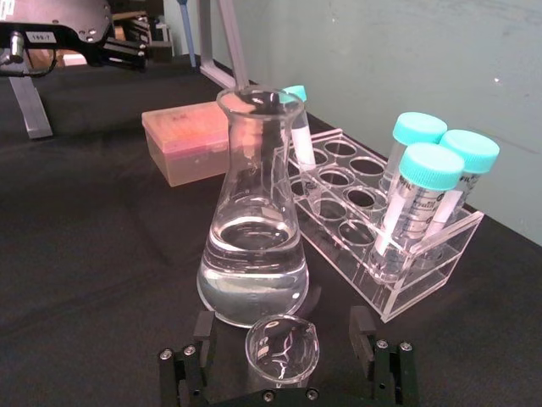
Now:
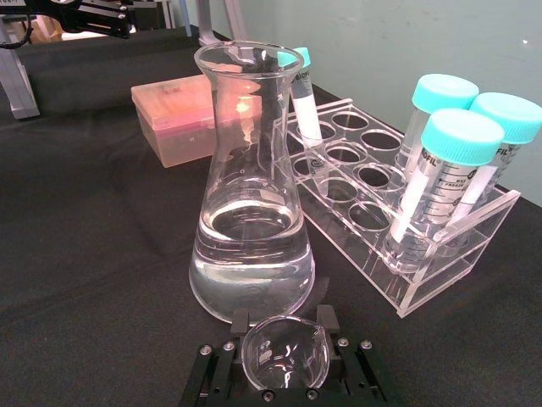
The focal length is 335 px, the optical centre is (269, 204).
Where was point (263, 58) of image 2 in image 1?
[271, 100]
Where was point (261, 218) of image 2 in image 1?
[263, 232]
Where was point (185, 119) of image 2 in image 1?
[191, 143]
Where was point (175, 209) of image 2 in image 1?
[182, 225]
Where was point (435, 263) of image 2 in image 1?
[413, 274]
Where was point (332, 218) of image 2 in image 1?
[324, 234]
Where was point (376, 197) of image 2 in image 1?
[363, 216]
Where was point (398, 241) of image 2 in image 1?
[381, 254]
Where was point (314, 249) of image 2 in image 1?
[308, 261]
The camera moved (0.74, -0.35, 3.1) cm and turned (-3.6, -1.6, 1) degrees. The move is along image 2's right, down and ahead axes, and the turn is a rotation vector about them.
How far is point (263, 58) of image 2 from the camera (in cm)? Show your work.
Match in image 1: (271, 100)
Lens distortion: small
Corrected for the turn = (271, 100) rotated by (3.6, 1.6, -1) degrees = (278, 76)
Parallax in y = 76 − 58 = 18 px
Pixels from centre = 76 − 204 = -128 px
Depth = (focal length × move down − pixels from centre × move ahead) ÷ parallax = (335 × (-0.35) − (-128) × 3.1) ÷ 18 = (-117.25 − (-396.8)) ÷ 18 = 279.55 ÷ 18 = 15.5 cm
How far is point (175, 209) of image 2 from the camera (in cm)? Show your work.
Match in image 1: (182, 225)
Lens distortion: small
Corrected for the turn = (182, 225) rotated by (3.6, 1.6, -1) degrees = (192, 205)
Parallax in x = 192 − 175 = 17 px
Pixels from centre = 192 − 269 = -77 px
Depth = (focal length × move right − pixels from centre × move ahead) ÷ parallax = (335 × 0.74 − (-77) × 3.1) ÷ 17 = (247.9 − (-238.7)) ÷ 17 = 486.6 ÷ 17 = 28.6 cm
